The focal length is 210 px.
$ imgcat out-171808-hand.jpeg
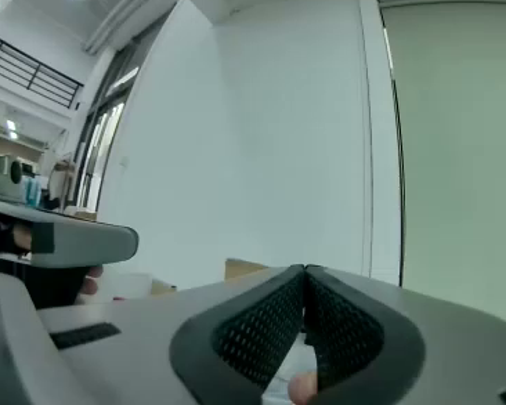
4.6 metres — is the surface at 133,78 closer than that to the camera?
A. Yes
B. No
A

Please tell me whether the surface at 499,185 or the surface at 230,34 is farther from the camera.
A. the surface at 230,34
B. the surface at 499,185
A

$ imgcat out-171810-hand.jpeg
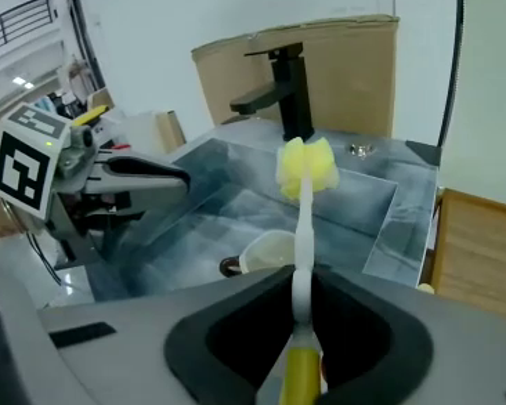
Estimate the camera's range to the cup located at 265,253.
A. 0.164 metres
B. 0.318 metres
B

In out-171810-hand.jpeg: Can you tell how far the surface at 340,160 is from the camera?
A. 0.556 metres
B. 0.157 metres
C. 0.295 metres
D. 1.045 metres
C

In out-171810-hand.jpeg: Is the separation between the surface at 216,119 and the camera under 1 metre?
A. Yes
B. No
A

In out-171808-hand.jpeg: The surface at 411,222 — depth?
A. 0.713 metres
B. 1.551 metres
A

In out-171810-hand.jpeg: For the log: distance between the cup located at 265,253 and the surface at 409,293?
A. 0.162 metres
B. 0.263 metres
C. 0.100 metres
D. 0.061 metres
B

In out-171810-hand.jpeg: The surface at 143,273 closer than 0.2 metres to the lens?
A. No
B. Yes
A

